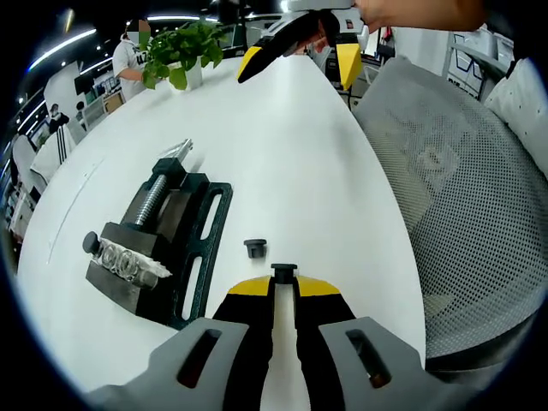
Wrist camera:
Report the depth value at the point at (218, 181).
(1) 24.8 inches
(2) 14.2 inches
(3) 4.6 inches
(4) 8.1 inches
(4) 8.1 inches
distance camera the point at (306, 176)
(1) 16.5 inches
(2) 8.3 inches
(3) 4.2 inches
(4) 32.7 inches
(2) 8.3 inches
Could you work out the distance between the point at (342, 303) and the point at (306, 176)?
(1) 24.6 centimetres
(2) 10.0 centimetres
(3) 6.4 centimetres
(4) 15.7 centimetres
(4) 15.7 centimetres
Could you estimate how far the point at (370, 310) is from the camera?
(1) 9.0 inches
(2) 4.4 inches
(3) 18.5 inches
(2) 4.4 inches
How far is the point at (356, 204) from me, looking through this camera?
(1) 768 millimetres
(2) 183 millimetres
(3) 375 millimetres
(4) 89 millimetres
(2) 183 millimetres
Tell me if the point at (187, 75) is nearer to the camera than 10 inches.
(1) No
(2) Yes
(1) No
